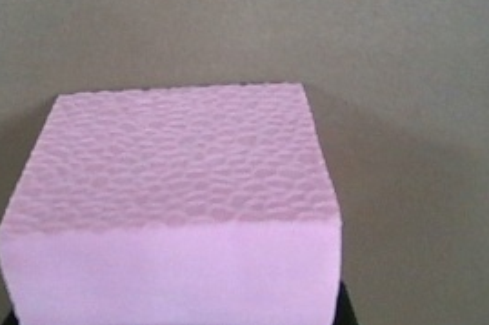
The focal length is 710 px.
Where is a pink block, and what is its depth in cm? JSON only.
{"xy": [168, 235], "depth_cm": 12.4}
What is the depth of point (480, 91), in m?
0.186
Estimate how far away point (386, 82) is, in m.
0.184
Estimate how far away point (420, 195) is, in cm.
19.6
